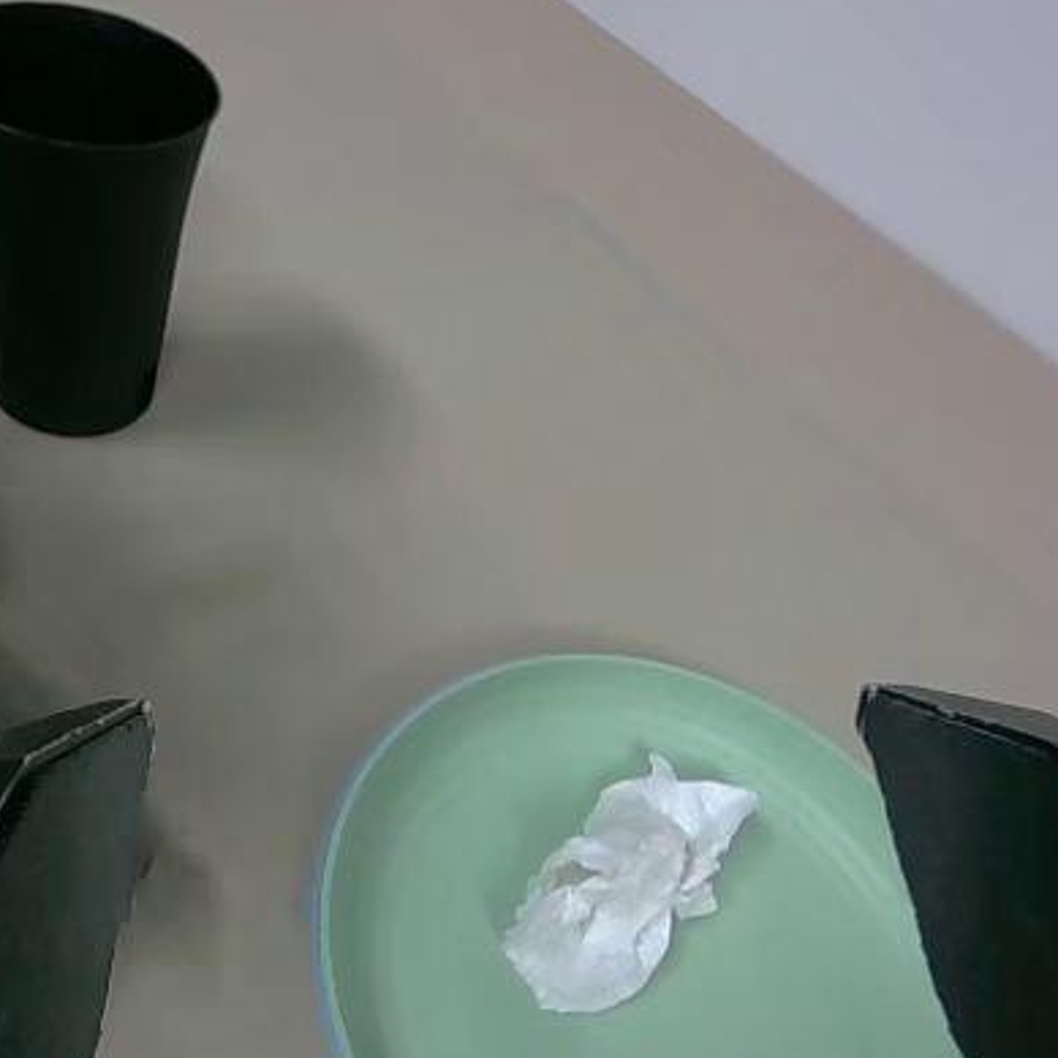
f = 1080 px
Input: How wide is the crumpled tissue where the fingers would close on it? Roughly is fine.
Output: About 35 mm
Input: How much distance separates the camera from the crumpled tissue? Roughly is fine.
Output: About 289 mm
